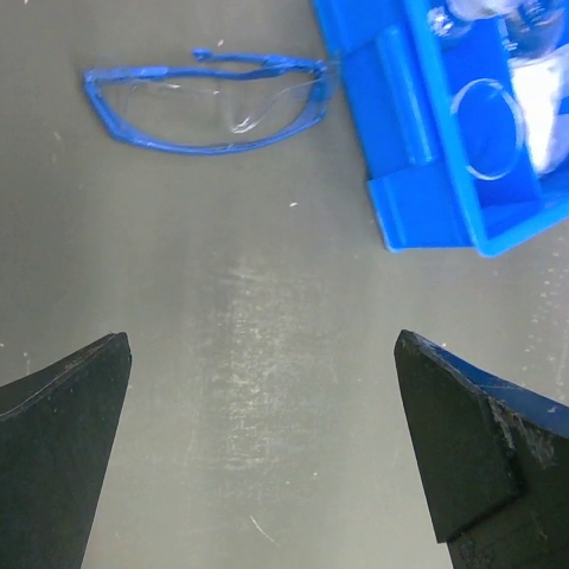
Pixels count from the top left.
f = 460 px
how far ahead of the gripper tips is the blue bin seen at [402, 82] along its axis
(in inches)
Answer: 6.5 in
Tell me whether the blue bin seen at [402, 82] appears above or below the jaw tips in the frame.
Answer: above
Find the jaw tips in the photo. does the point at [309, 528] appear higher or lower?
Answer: lower
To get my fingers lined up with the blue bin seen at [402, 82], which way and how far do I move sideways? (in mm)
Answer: 77 mm right
